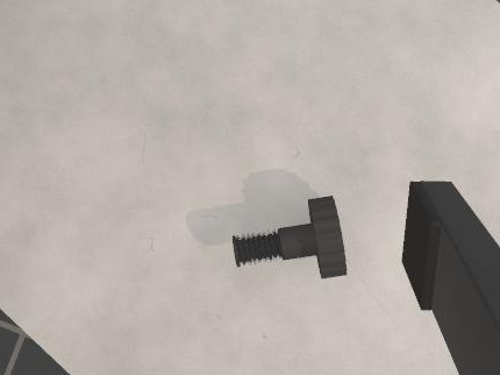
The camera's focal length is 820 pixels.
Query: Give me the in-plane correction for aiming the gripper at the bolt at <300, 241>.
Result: You'd go 46 millimetres right and 122 millimetres down.
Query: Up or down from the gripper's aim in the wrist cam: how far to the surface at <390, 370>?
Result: About 192 millimetres down.
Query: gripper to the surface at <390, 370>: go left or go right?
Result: Hmm, right.
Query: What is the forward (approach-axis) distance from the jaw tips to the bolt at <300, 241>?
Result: It's 223 millimetres.
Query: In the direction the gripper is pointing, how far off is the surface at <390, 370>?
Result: Estimated 221 millimetres.
